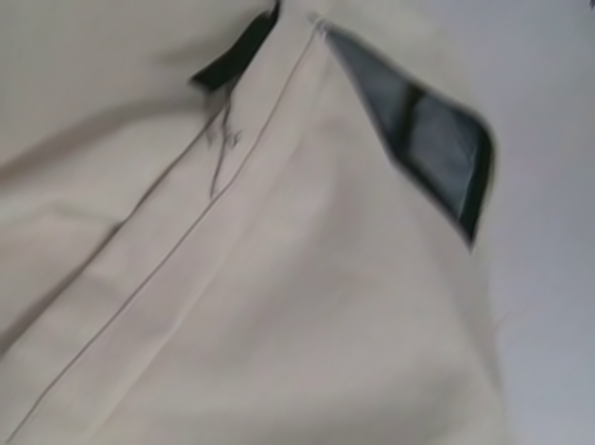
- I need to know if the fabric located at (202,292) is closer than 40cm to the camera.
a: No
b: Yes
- b: Yes
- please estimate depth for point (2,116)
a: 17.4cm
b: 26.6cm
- b: 26.6cm
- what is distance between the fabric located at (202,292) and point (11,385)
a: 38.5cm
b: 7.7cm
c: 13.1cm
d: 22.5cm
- b: 7.7cm
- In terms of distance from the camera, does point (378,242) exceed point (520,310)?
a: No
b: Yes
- a: No
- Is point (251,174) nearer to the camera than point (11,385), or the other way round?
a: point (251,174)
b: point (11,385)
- b: point (11,385)
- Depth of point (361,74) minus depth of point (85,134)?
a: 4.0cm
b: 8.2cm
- b: 8.2cm
